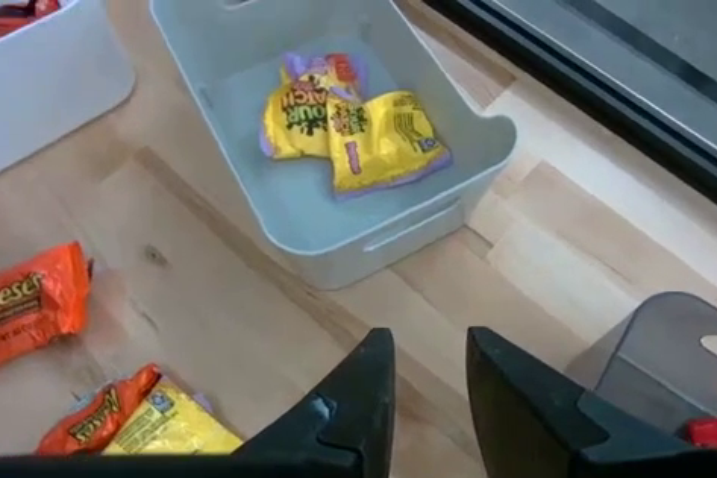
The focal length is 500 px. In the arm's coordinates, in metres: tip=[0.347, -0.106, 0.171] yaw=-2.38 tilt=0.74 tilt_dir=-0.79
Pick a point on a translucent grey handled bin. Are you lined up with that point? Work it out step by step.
Translucent grey handled bin: at (658, 369)
Where the gripper would land if lowered vertically: (419, 422)
Error right in the image ~ 0.139 m
Error up in the image ~ 0.029 m
Image right, in the arm's axes = (cos(yaw), sin(yaw)) = (cos(-2.38), sin(-2.38)) = (-0.724, -0.690)
Image up, in the arm's axes = (-sin(yaw), cos(yaw)) = (0.690, -0.724)
Move = error right * image right + error up * image up = 0.139 * (-0.724, -0.690) + 0.029 * (0.690, -0.724) = (-0.081, -0.117) m
Goal = tip + move = (0.347, -0.106) + (-0.081, -0.117) = (0.266, -0.223) m
Distance to move = sqrt((-0.081)**2 + (-0.117)**2) = 0.142 m
Lined up (within 0.02 m)? 0.142 >= 0.02, so no
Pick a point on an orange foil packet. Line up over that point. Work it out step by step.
Orange foil packet: at (18, 310)
Where the gripper would land if lowered vertically: (419, 422)
Error right in the image ~ -0.221 m
Error up in the image ~ 0.056 m
Image right, in the arm's axes = (cos(yaw), sin(yaw)) = (cos(-2.38), sin(-2.38)) = (-0.724, -0.690)
Image up, in the arm's axes = (-sin(yaw), cos(yaw)) = (0.690, -0.724)
Move = error right * image right + error up * image up = -0.221 * (-0.724, -0.690) + 0.056 * (0.690, -0.724) = (0.199, 0.112) m
Goal = tip + move = (0.347, -0.106) + (0.199, 0.112) = (0.546, 0.006) m
Distance to move = sqrt(0.199**2 + 0.112**2) = 0.228 m
Already lined up (within 0.02 m)? 0.228 >= 0.02, so no
